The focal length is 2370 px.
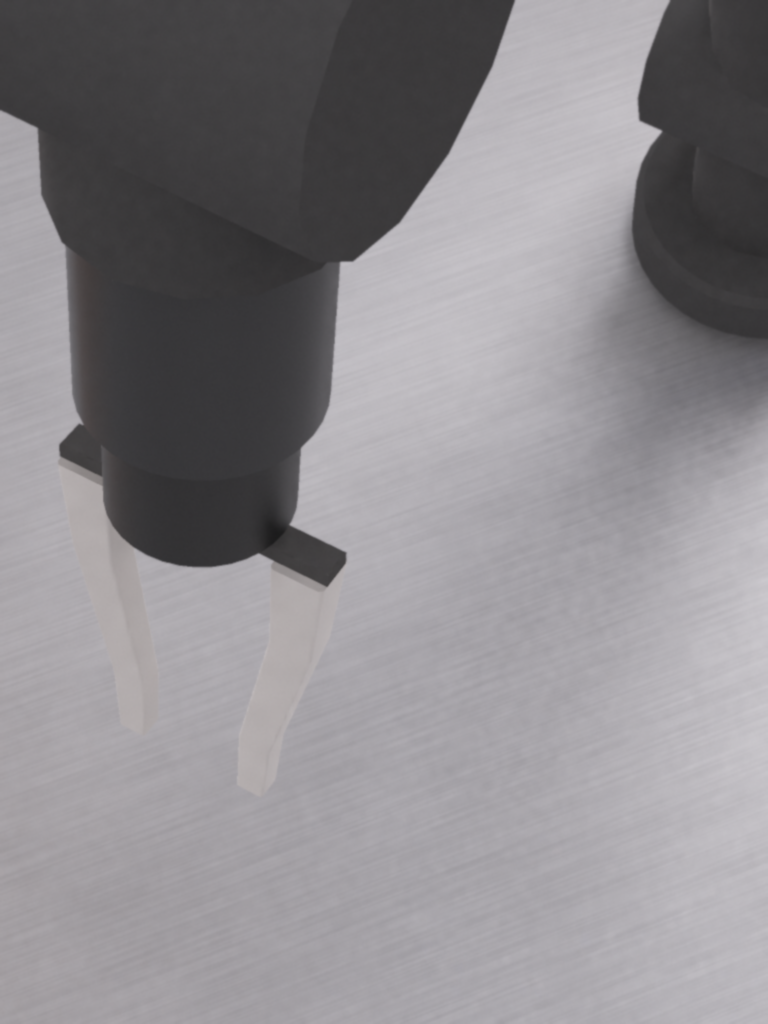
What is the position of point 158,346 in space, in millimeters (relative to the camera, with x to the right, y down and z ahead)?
(-56, -41, 582)

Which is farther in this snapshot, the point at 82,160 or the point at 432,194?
the point at 432,194

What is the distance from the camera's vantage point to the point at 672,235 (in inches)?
47.57

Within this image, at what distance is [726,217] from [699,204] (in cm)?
2.4

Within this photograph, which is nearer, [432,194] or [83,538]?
[83,538]

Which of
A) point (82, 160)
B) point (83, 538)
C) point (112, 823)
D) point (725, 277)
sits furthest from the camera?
point (725, 277)

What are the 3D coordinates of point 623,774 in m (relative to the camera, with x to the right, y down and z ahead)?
(0.112, 0.123, 1.108)

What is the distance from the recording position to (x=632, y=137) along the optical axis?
1.281 metres

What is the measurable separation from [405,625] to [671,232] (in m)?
0.248

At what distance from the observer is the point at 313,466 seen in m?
1.191

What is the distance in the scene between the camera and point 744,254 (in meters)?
1.202

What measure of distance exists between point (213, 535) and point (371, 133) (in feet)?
0.538

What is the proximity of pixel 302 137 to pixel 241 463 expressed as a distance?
14.9cm

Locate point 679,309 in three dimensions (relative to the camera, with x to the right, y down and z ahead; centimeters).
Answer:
(15.3, -10.5, 122.3)

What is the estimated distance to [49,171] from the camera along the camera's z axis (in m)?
0.564

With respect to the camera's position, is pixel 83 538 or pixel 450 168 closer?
pixel 83 538

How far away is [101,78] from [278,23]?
47 mm

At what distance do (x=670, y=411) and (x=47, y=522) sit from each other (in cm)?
31.9

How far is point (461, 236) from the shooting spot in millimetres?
1254

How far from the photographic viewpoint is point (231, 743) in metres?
1.121

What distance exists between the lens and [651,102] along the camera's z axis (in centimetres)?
112.0

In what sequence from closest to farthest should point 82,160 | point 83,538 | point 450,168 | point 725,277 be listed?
1. point 82,160
2. point 83,538
3. point 725,277
4. point 450,168

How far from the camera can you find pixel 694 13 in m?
1.091
